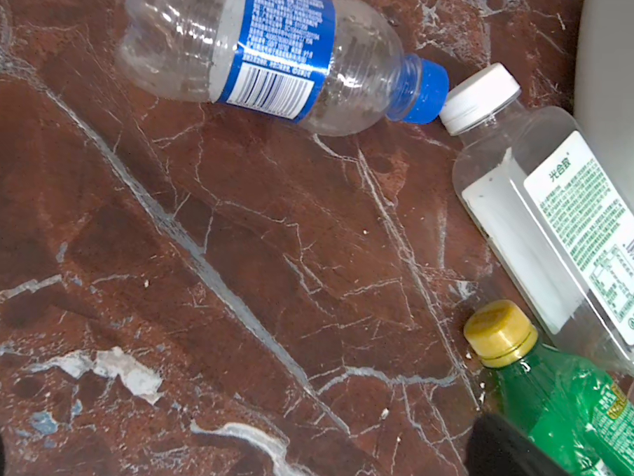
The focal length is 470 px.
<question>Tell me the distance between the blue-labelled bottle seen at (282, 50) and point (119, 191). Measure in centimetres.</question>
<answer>9.6</answer>
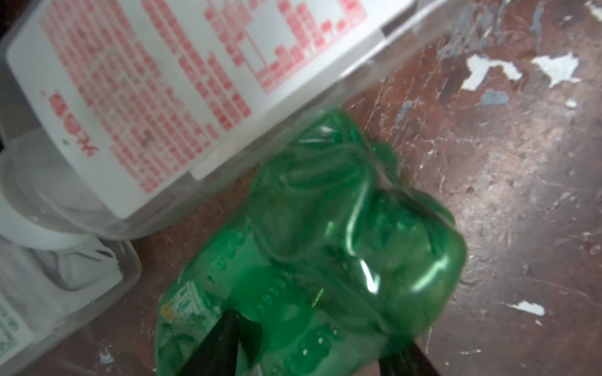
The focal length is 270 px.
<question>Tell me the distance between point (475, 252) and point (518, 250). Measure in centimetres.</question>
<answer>1.5</answer>
